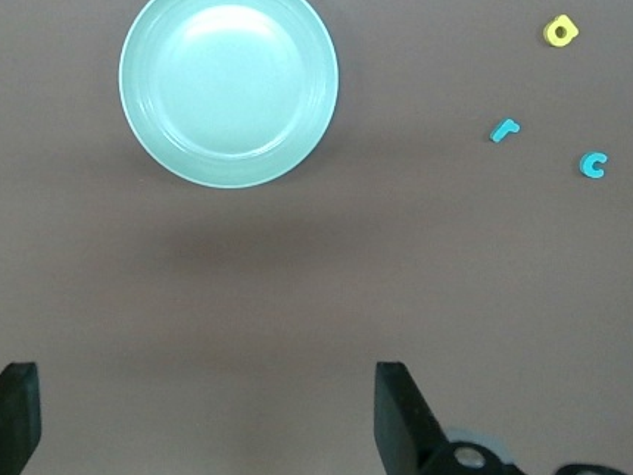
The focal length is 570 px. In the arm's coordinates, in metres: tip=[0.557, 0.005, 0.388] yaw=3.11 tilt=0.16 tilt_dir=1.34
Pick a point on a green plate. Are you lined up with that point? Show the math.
Green plate: at (228, 65)
Spot straight below the gripper: (246, 125)
Error right in the picture ≈ -0.016 m
Error up in the picture ≈ 0.056 m
Picture right, in the arm's axes = (cos(yaw), sin(yaw)) = (cos(3.11), sin(3.11)) = (-1.000, 0.032)
Picture up, in the arm's axes = (-sin(yaw), cos(yaw)) = (-0.032, -1.000)
Move = error right × picture right + error up × picture up = -0.016 × (-1.000, 0.032) + 0.056 × (-0.032, -1.000) = (0.014, -0.057) m
Goal = tip + move = (0.557, 0.005) + (0.014, -0.057) = (0.571, -0.052) m
Distance to move = √(0.014² + (-0.057)²) = 0.059 m
Lined up (within 0.02 m)? 0.059 ≥ 0.02, so no
